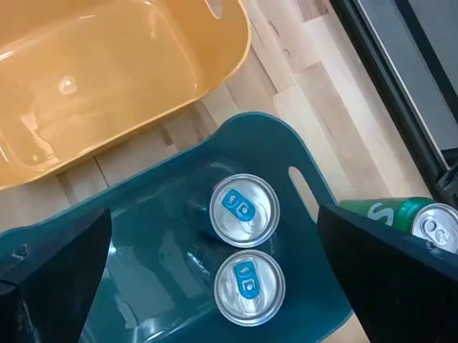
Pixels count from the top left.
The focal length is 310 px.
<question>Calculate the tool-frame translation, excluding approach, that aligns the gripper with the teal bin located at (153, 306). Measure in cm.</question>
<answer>5.2 centimeters to the left and 19.6 centimeters down.</answer>
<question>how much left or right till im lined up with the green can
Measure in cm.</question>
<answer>17.8 centimeters to the right.</answer>
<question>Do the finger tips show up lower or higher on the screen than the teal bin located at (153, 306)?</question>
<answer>Higher.</answer>
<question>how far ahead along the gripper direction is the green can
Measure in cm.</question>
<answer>13.1 centimeters.</answer>
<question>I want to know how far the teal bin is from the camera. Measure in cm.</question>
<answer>32.9 centimeters.</answer>
